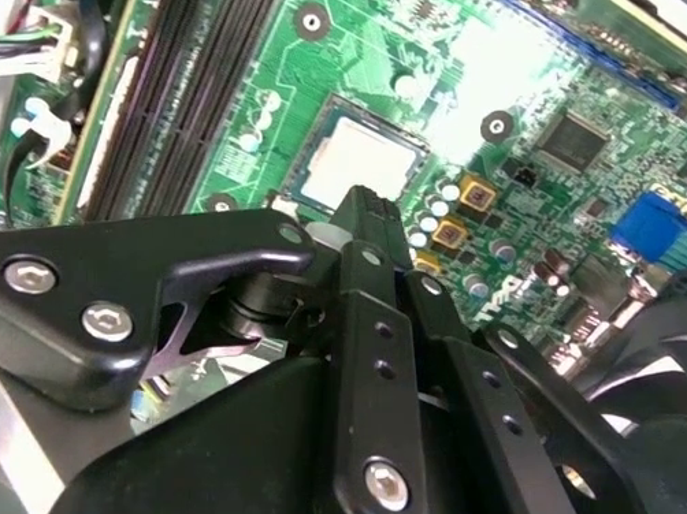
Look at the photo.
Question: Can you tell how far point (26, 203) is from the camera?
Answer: 202 mm.

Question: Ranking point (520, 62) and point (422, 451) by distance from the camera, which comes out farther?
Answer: Point (520, 62) is further.

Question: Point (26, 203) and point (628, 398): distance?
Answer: Around 229 mm, point to point.

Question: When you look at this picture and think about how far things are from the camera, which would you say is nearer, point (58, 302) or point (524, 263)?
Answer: Should be point (58, 302).

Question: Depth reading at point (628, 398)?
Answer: Roughly 184 mm.

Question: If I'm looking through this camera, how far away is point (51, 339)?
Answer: Point (51, 339) sits about 64 mm away.

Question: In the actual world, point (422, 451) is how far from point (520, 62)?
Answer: The distance is about 157 mm.

